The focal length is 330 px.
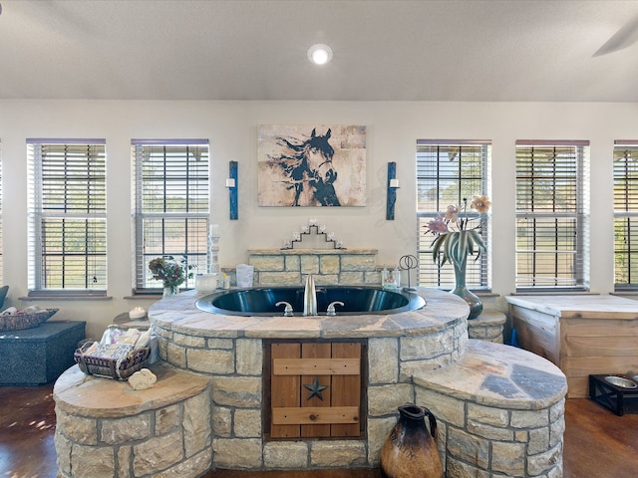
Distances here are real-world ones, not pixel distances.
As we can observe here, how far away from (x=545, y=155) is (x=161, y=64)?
370 cm

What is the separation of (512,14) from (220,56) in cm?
221

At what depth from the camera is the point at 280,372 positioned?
175 centimetres

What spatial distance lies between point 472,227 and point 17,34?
420cm

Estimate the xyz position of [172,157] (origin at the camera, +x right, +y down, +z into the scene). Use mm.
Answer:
(-1445, -804, 3309)

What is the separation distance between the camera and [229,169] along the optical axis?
323 centimetres

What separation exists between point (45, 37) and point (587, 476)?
4495mm

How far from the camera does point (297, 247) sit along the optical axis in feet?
10.7

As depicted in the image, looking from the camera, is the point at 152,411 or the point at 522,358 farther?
the point at 522,358

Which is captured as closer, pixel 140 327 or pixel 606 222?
pixel 140 327

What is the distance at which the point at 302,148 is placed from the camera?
3252 millimetres

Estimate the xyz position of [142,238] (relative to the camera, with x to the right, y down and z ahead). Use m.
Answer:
(-1.76, 0.00, 3.33)

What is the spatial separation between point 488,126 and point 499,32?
3.12 feet

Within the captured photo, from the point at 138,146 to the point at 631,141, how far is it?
4887 mm

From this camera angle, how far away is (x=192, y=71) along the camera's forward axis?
2869mm

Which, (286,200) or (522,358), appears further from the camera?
(286,200)

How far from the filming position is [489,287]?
11.0 ft

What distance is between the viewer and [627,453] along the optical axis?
74.4 inches

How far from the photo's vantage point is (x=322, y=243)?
10.7 feet

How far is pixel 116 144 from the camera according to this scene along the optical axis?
322 centimetres

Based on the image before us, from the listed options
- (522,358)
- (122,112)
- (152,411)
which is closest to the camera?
(152,411)

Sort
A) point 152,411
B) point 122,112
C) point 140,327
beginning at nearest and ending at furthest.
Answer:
1. point 152,411
2. point 140,327
3. point 122,112

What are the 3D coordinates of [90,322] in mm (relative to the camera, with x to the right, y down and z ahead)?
(-2206, 802, 3225)
